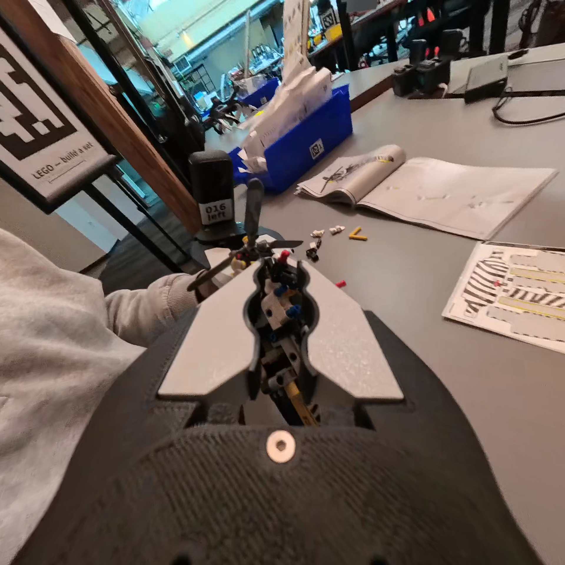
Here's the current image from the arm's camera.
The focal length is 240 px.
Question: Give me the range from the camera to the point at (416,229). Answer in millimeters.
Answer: I'd estimate 303 mm.

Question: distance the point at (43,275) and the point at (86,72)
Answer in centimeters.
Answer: 177.2 cm

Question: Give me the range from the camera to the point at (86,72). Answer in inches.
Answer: It's roughly 51.7 in from the lens.

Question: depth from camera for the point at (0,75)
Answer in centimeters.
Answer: Roughly 43.0 cm from the viewpoint.

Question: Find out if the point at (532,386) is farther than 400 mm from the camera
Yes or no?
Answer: No

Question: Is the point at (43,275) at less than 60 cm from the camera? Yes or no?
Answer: Yes

